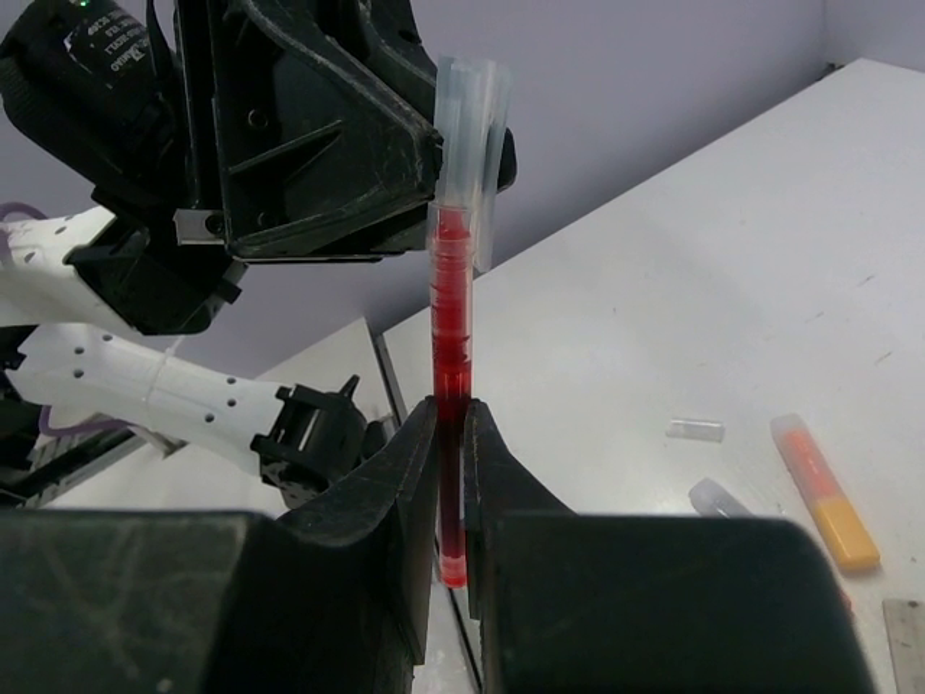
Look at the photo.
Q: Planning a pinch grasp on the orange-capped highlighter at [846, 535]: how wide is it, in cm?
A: Looks like 2.3 cm.
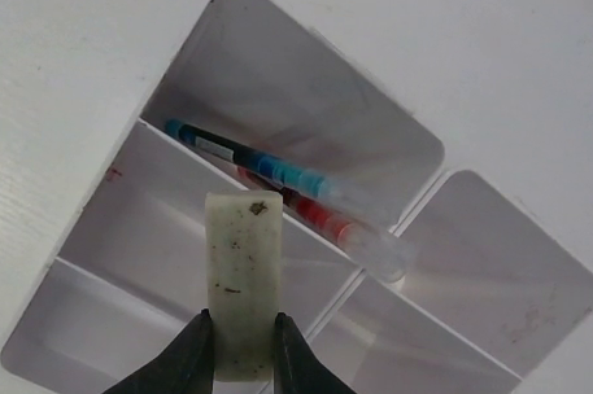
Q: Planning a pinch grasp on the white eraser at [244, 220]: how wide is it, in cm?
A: Looks like 1.9 cm.
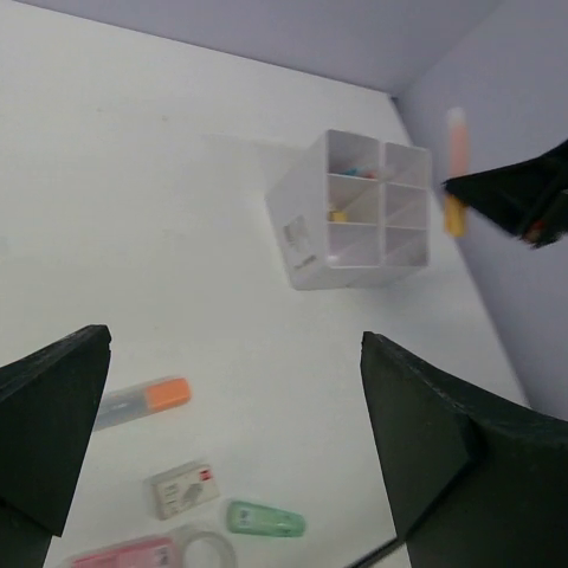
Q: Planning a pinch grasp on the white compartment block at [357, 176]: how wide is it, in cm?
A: Looks like 22.1 cm.
